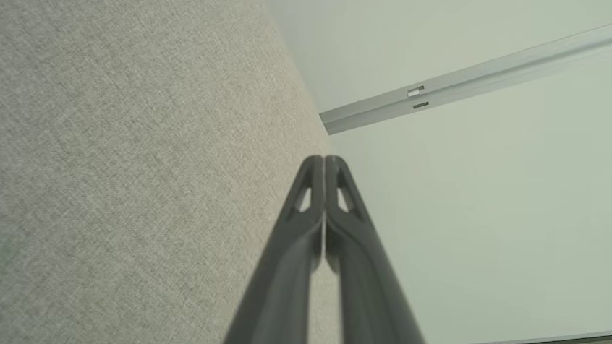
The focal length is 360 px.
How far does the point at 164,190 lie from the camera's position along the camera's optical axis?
0.643 ft

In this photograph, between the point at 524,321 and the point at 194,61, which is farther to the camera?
the point at 524,321

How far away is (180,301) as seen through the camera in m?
0.19

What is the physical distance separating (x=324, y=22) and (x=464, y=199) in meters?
0.56

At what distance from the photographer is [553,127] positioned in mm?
742

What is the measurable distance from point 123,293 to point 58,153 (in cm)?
7.0

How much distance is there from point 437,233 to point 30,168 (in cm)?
98.6

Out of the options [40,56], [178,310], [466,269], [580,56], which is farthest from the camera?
[466,269]

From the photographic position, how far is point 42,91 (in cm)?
14.8

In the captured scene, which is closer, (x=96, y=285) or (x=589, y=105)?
(x=96, y=285)

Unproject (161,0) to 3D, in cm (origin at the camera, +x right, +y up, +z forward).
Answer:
(-9.3, 11.1, 22.1)

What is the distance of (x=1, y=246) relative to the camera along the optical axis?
5.08 inches

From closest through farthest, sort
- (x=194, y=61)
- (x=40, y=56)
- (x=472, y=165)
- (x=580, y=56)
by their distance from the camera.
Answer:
1. (x=40, y=56)
2. (x=194, y=61)
3. (x=580, y=56)
4. (x=472, y=165)

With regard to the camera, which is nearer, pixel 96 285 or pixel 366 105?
pixel 96 285

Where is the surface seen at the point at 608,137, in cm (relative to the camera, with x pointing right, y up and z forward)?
(63.4, 7.1, 70.6)

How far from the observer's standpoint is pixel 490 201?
88.8 cm

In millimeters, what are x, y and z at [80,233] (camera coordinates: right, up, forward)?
(-98, -26, 154)

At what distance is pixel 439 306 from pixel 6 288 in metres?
1.24

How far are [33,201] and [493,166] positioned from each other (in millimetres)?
886

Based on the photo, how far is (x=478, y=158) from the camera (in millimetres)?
822

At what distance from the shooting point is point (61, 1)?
0.16m

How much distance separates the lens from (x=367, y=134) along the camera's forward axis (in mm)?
840

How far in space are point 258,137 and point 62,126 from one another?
0.16 m
